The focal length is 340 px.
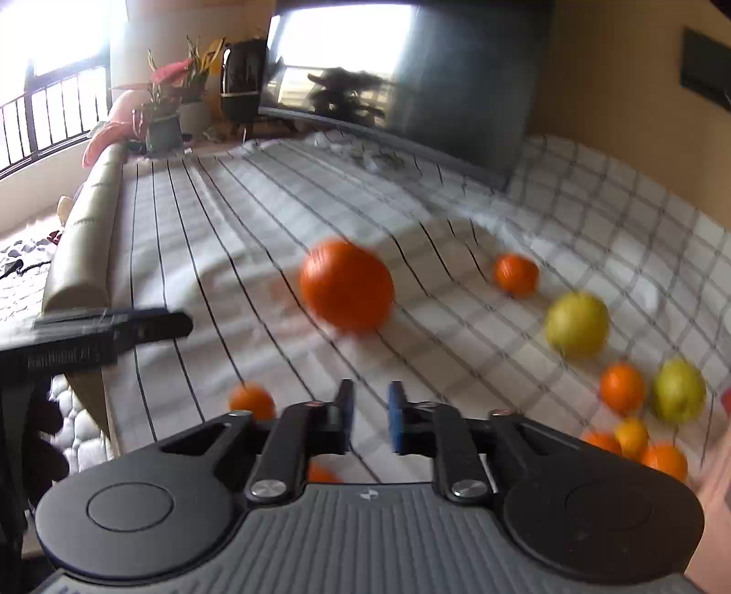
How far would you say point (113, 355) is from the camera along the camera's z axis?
0.583ft

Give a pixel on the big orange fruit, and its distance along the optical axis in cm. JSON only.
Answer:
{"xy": [347, 286], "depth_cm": 24.8}

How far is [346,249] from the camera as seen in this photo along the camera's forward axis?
0.251m

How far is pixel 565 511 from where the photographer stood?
4.5 cm

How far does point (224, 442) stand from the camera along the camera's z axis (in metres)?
0.071

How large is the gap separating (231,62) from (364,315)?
90.5cm

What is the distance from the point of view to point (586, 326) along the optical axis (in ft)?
0.792

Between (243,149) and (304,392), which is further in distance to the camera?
(243,149)

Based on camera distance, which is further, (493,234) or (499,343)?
(493,234)

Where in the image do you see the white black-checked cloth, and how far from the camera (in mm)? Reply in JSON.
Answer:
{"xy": [256, 220], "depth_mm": 421}

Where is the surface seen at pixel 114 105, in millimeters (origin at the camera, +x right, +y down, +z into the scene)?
(-961, -775, 833)

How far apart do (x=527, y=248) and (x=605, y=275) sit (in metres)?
0.099

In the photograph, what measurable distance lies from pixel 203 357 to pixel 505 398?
241mm

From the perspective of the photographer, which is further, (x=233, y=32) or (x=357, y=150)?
(x=233, y=32)

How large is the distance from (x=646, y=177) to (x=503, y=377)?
312 mm

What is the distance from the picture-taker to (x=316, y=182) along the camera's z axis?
1.472 ft

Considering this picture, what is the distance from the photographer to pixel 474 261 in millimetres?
369

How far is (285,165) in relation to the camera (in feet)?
1.691

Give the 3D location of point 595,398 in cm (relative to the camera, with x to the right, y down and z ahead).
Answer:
(19.5, 7.5, 24.2)
